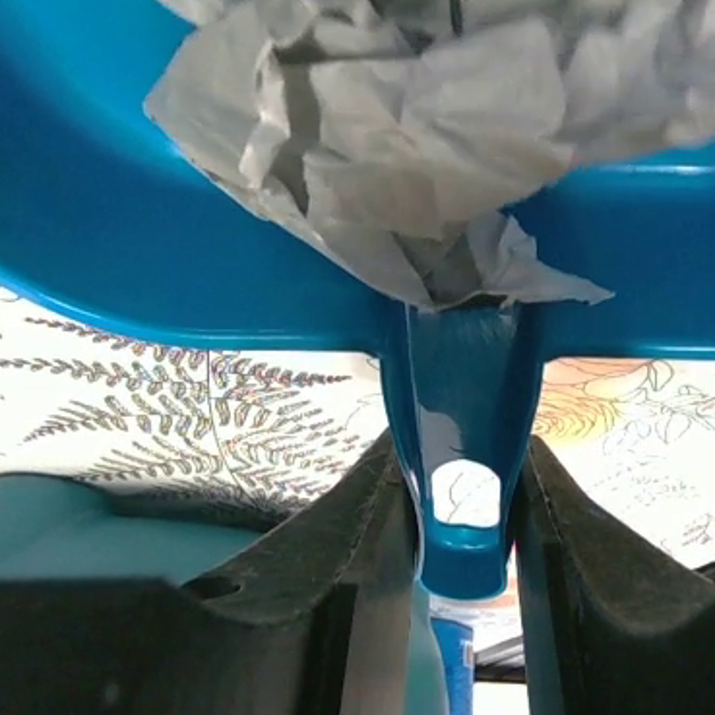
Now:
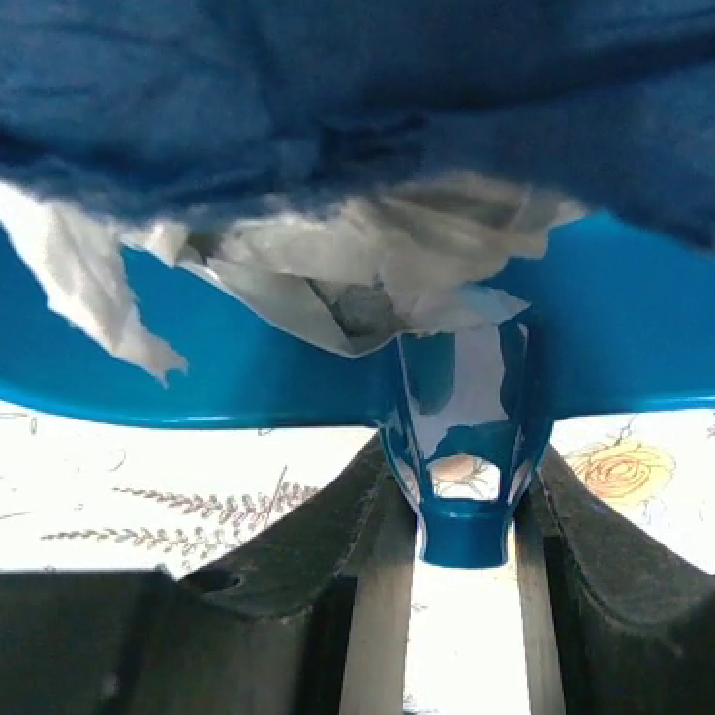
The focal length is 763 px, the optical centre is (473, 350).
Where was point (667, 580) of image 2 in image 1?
on the gripper
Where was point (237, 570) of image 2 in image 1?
on the gripper
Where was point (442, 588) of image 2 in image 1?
hidden
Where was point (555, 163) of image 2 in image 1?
moved
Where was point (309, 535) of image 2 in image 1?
on the gripper
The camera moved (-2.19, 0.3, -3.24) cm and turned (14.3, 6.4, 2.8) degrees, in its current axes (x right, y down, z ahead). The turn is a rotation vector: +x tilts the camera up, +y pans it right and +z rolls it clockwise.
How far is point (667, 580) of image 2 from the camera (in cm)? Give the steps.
Match in image 1: it moves with the camera, so can't triangulate
Depth ≈ 7.4 cm
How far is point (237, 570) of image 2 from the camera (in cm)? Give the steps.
Match in image 1: it moves with the camera, so can't triangulate
Depth ≈ 7.6 cm
